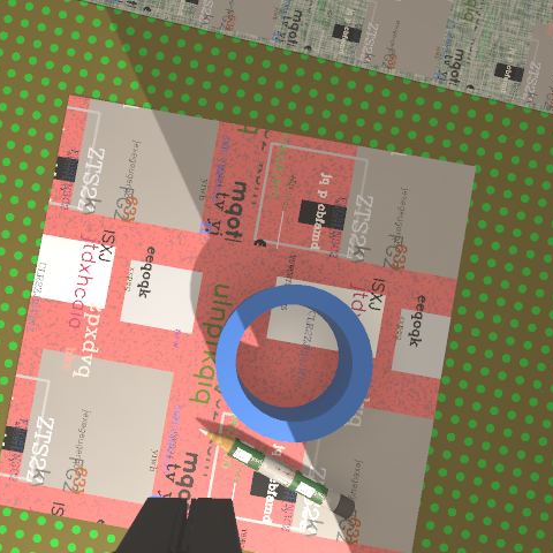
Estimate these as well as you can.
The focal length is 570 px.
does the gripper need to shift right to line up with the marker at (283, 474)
Yes
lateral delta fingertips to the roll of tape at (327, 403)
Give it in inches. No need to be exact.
right 3
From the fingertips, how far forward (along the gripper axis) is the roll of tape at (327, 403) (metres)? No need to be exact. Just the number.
0.25
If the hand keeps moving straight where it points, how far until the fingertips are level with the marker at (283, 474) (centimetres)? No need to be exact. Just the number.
27
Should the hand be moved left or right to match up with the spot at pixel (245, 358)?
right
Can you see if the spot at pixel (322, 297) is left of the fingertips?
No
